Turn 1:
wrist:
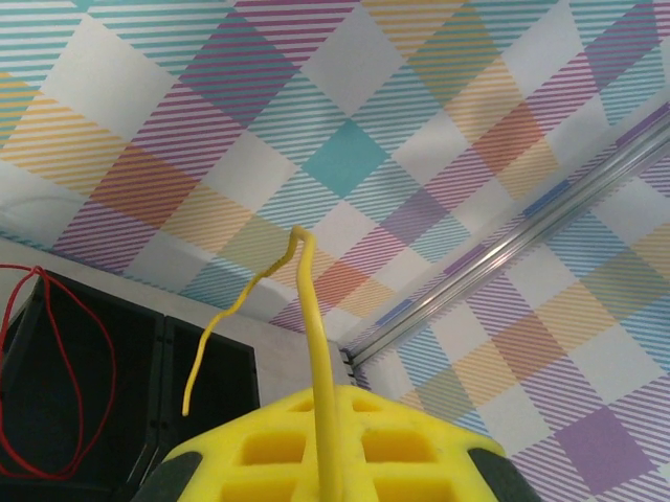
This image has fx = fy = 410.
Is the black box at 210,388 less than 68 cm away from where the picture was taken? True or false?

True.

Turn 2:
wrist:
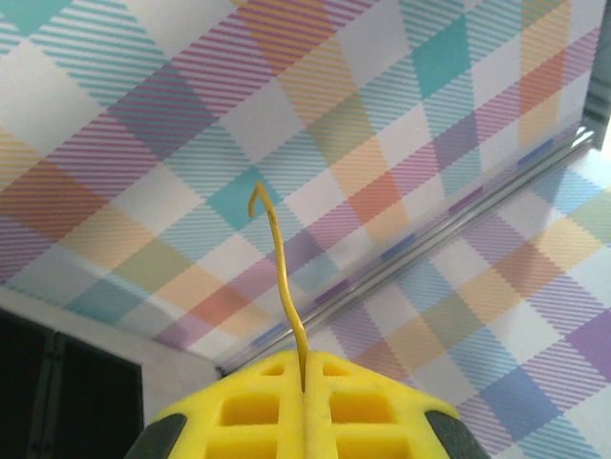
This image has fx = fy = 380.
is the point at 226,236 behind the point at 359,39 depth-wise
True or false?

True.

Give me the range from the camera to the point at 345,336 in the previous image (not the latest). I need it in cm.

84.1 cm.

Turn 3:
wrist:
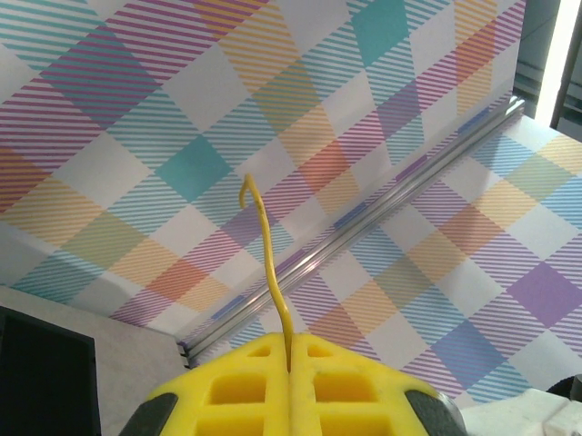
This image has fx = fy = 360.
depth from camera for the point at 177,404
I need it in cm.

6.1 cm.

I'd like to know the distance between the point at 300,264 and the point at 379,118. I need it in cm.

36.3 cm.

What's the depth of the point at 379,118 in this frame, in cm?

65.2 cm.

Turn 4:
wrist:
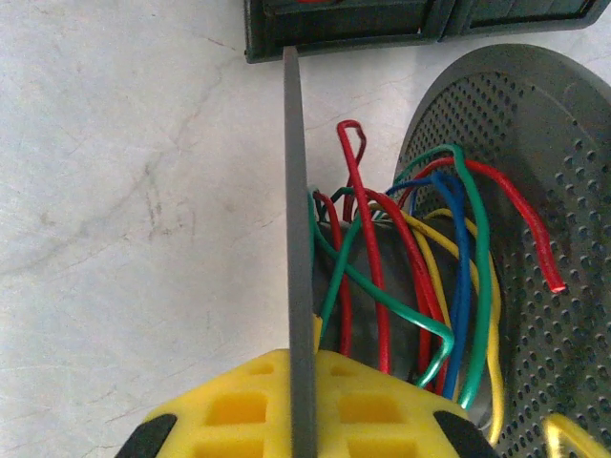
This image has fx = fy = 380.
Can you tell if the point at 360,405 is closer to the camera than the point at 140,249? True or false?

True.

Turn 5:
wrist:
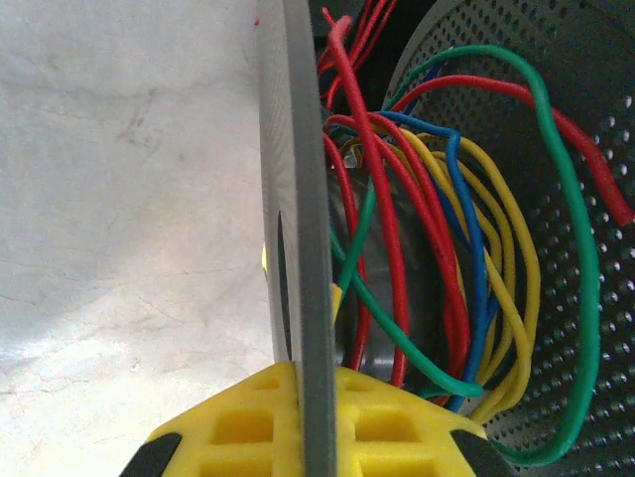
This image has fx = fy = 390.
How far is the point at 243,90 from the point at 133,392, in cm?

28.3 cm.

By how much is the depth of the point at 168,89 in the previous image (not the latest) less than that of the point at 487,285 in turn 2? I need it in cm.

52.0 cm.

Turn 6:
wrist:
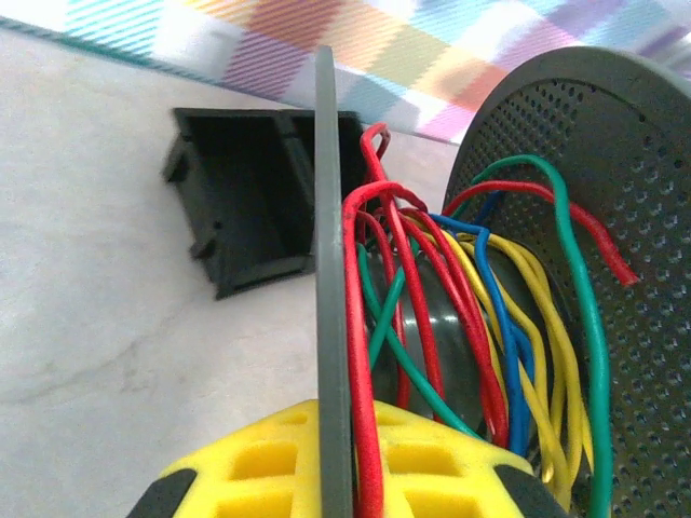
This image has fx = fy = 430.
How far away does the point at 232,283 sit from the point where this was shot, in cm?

40.7 cm.

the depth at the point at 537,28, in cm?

57.3 cm.

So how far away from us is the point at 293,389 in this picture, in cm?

44.5 cm.

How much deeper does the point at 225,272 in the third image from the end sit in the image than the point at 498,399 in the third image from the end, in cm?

11.4 cm.

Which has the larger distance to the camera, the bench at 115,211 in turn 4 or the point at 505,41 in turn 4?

The point at 505,41 in turn 4.

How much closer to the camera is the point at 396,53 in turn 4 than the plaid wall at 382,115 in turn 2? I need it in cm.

30.4 cm.

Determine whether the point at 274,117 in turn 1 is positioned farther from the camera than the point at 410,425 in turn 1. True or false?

True.

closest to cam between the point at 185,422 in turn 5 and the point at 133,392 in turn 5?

The point at 185,422 in turn 5.

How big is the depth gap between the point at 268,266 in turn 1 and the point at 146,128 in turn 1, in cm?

19.8 cm.

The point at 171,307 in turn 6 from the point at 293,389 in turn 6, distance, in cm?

15.0 cm.

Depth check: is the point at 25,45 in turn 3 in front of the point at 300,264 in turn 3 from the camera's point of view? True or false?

True.

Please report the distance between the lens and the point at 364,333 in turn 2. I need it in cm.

80.3 cm.

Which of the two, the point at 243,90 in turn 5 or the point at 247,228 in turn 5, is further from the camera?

The point at 247,228 in turn 5.

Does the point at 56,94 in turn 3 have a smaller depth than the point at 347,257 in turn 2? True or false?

True.

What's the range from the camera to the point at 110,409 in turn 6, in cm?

34.9 cm.

